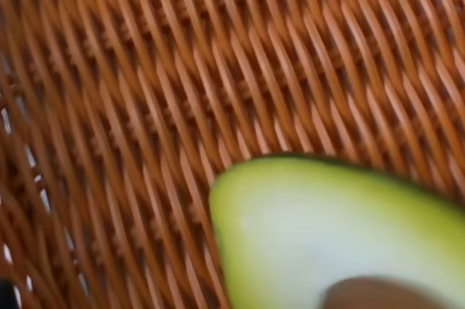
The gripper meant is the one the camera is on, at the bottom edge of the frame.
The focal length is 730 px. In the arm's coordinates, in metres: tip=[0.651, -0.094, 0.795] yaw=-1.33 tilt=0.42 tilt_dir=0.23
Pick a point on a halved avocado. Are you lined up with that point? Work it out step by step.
Halved avocado: at (304, 223)
Going straight down, the gripper lands at: (304, 265)
Offset right in the picture ≈ 0.000 m
Offset up in the picture ≈ 0.008 m
Picture right, in the arm's axes = (cos(yaw), sin(yaw)) = (cos(-1.33), sin(-1.33)) = (0.238, -0.971)
Picture up, in the arm's axes = (-sin(yaw), cos(yaw)) = (0.971, 0.238)
Move = offset right · picture right + offset up · picture up = 0.000 · (0.238, -0.971) + 0.008 · (0.971, 0.238) = (0.008, 0.002) m
New position = tip + move = (0.651, -0.094) + (0.008, 0.002) = (0.659, -0.092) m
Length of the move = √(0.008² + 0.002²) = 0.008 m
Lined up (within 0.02 m)? 0.008 < 0.02, so yes
